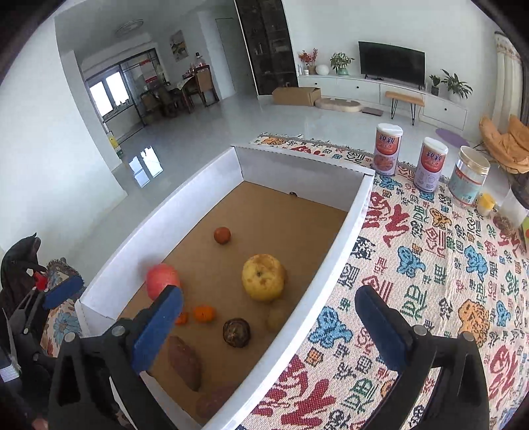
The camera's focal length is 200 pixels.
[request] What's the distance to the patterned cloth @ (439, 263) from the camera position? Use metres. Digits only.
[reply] 0.262
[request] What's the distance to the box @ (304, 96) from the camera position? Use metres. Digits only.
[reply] 2.272
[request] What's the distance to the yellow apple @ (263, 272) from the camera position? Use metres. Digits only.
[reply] 0.267
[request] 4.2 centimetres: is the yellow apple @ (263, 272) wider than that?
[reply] Yes
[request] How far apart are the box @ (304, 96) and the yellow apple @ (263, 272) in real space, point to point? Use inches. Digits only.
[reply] 107.9
